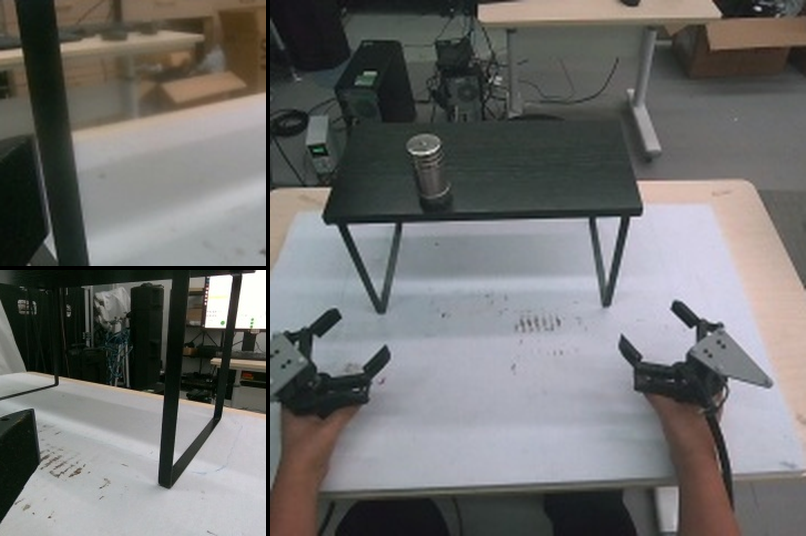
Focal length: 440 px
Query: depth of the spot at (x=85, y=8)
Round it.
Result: Approx. 224 cm
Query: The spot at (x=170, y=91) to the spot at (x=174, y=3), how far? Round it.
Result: Approx. 65 cm
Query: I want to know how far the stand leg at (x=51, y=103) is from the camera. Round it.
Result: Approx. 16 cm
